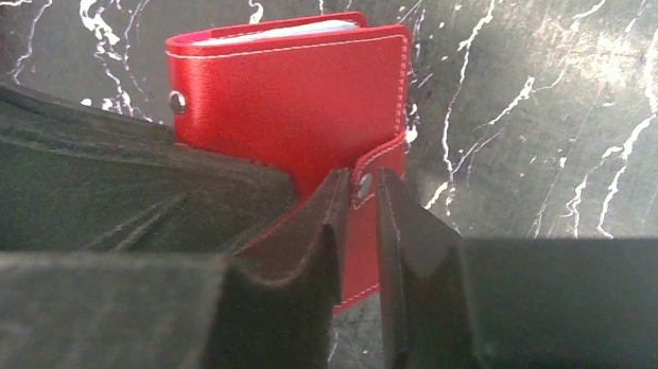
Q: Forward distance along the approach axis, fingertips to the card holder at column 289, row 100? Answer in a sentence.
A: The card holder at column 289, row 100 lies ahead of the gripper tips, along the gripper axis, by 0.9 cm.
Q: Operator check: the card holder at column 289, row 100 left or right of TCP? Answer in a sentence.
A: To bring the tool in line with the card holder at column 289, row 100, nudge it left.
